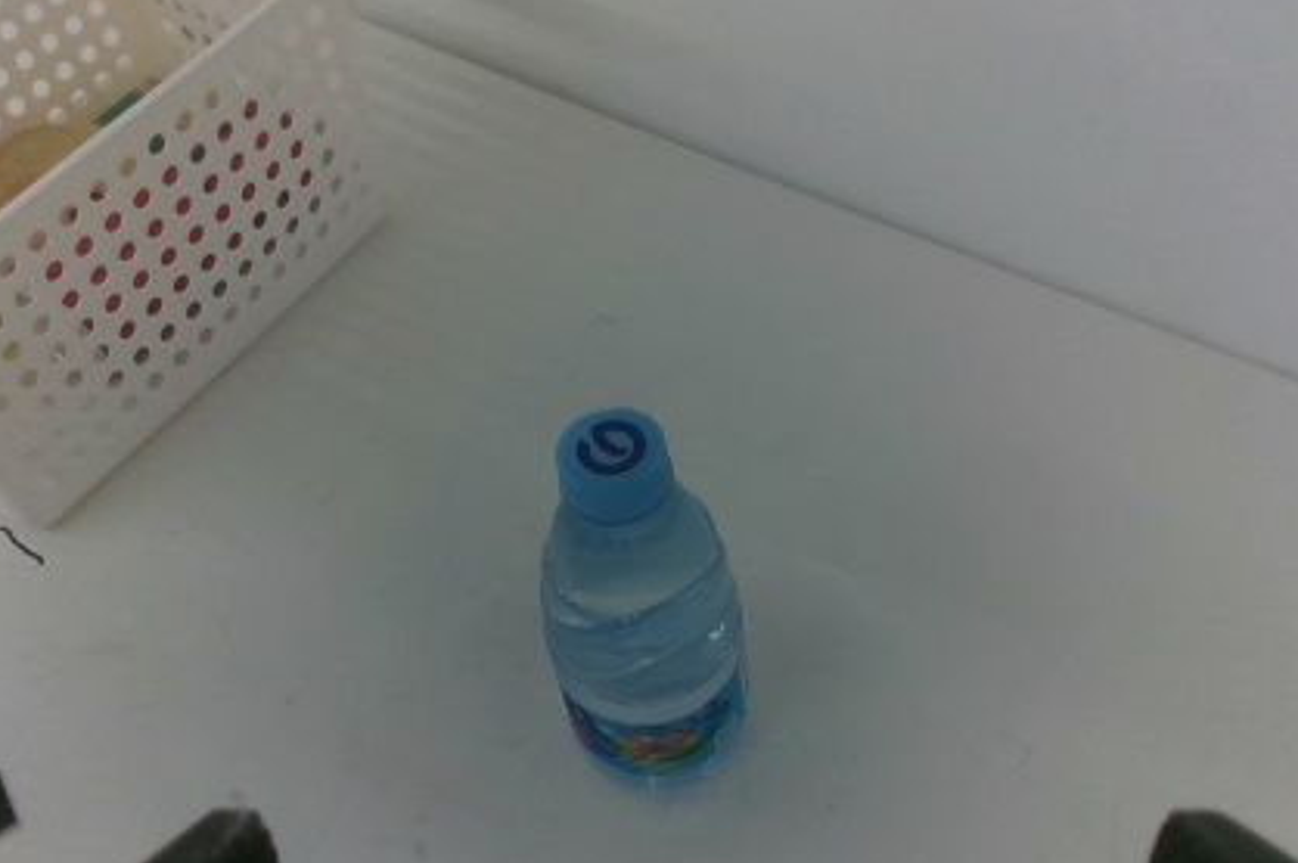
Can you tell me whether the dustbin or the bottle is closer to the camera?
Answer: the bottle
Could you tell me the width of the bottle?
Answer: 0.06 metres
